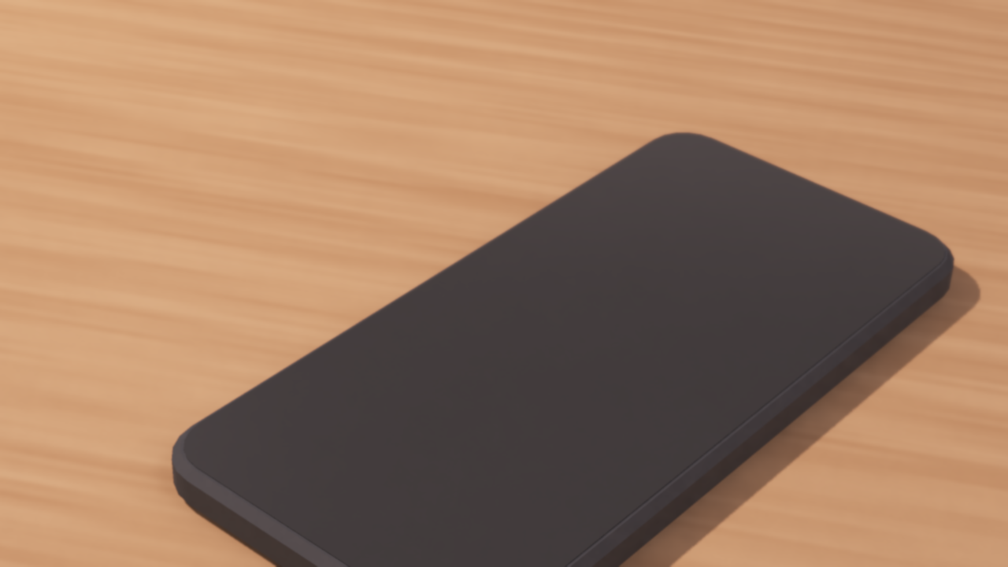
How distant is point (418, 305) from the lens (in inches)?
14.00

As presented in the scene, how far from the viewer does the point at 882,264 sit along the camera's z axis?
371 mm

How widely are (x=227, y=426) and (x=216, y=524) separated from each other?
17mm

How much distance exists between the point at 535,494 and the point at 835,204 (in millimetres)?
106

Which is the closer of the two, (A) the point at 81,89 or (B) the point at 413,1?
(A) the point at 81,89

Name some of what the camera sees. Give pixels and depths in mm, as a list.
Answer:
- phone (568, 372): 341 mm

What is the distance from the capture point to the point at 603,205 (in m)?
0.384

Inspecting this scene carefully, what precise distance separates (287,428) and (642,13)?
181 mm

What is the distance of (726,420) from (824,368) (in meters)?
0.025

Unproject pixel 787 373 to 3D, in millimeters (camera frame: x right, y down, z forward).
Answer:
(49, 16, 342)

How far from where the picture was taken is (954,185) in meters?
0.410

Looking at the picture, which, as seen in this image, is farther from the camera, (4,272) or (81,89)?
(81,89)

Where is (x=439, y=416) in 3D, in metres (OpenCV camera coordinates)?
(-0.011, 0.022, 0.330)

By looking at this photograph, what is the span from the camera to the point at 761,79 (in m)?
0.445

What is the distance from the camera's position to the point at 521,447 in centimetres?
32.4

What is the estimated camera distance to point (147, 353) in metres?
0.355

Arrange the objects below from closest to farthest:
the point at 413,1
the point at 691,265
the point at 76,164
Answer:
the point at 691,265 < the point at 76,164 < the point at 413,1

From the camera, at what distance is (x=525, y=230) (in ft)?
1.236
